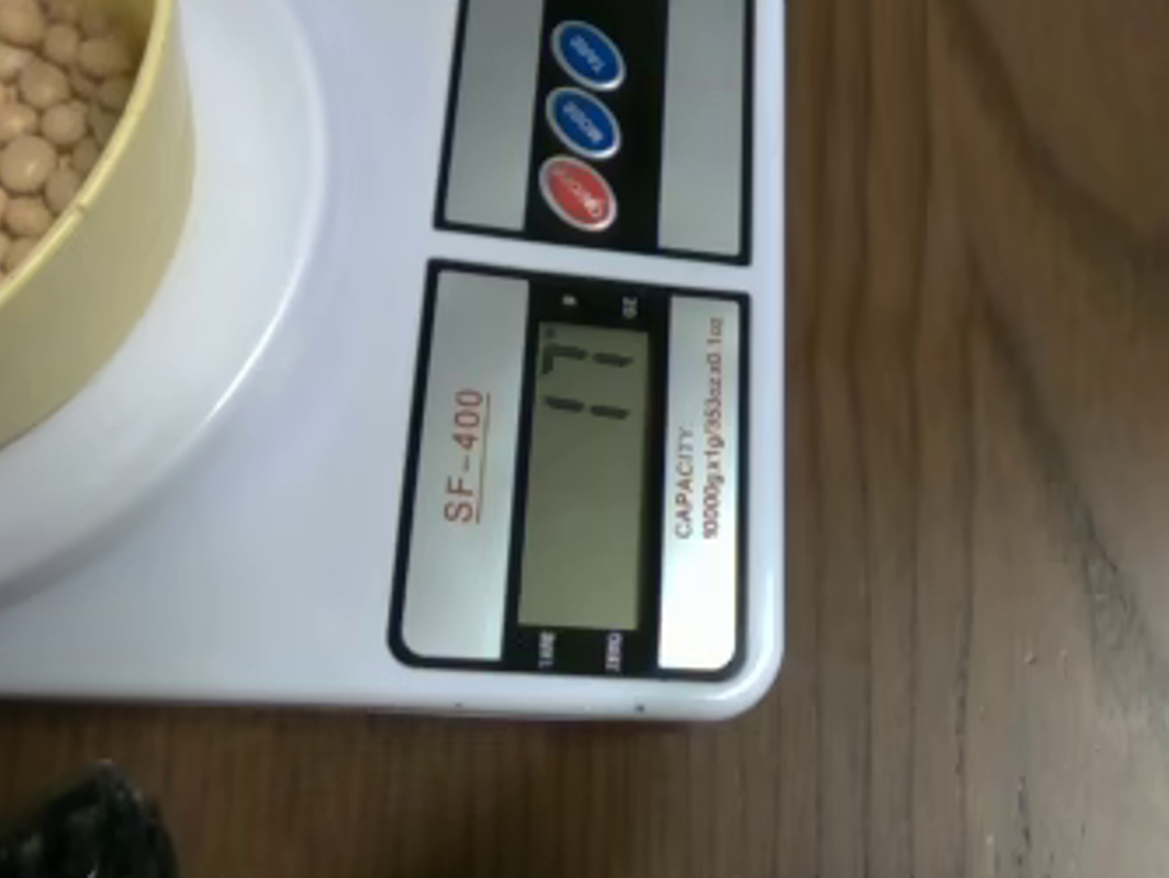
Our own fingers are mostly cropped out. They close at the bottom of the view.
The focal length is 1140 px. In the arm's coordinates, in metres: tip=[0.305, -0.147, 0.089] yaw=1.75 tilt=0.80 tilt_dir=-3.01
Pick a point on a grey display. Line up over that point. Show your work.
Grey display: at (582, 477)
Spot straight below the gripper: (672, 845)
Offset right in the image ≈ -0.016 m
Offset up in the image ≈ 0.057 m
Image right, in the arm's axes = (cos(yaw), sin(yaw)) = (cos(1.75), sin(1.75)) = (-0.178, 0.984)
Image up, in the arm's axes = (-sin(yaw), cos(yaw)) = (-0.984, -0.178)
Move = offset right × image right + offset up × image up = -0.016 × (-0.178, 0.984) + 0.057 × (-0.984, -0.178) = (-0.053, -0.026) m
Target = tip + move = (0.305, -0.147) + (-0.053, -0.026) = (0.252, -0.173) m
Length of the move = √((-0.053)² + (-0.026)²) = 0.059 m
Lined up before the move (within 0.02 m)? 0.059 ≥ 0.02, so no
